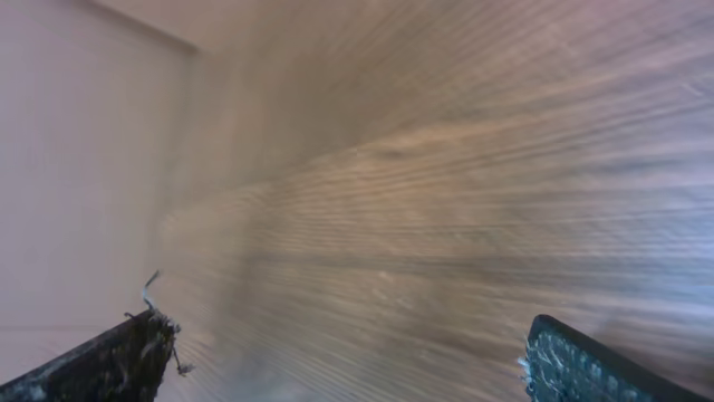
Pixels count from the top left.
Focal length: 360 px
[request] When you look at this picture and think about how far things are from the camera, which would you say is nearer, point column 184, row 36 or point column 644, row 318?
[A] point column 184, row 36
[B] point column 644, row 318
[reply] [B] point column 644, row 318
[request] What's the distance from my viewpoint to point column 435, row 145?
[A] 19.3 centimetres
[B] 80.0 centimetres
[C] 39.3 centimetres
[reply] [A] 19.3 centimetres
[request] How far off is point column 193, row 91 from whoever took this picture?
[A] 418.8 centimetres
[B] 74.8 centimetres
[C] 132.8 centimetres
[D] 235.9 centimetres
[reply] [B] 74.8 centimetres
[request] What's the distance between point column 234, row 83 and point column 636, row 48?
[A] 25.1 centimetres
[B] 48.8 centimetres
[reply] [B] 48.8 centimetres
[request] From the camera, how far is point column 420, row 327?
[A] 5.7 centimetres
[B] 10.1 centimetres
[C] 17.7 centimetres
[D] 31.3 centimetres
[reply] [C] 17.7 centimetres
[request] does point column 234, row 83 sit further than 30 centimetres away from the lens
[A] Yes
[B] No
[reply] [A] Yes
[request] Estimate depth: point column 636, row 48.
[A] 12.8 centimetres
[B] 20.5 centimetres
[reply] [A] 12.8 centimetres
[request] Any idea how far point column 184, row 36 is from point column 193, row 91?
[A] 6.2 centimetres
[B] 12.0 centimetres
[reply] [B] 12.0 centimetres
